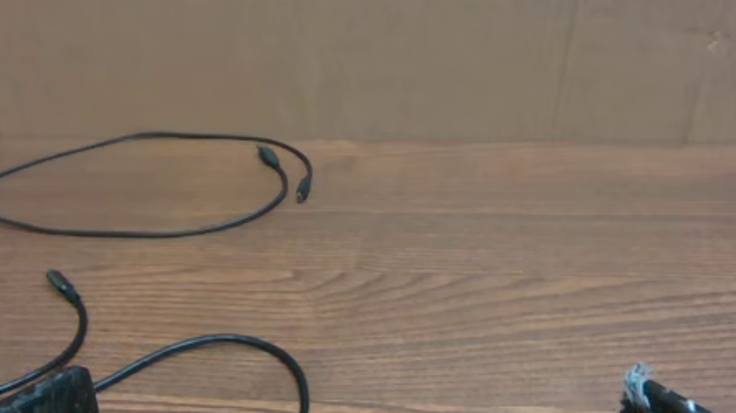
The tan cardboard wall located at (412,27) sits 55.9 cm from the camera.
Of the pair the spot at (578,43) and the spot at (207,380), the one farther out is the spot at (578,43).
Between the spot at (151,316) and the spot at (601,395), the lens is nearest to the spot at (601,395).
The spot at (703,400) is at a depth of 29.6 cm.
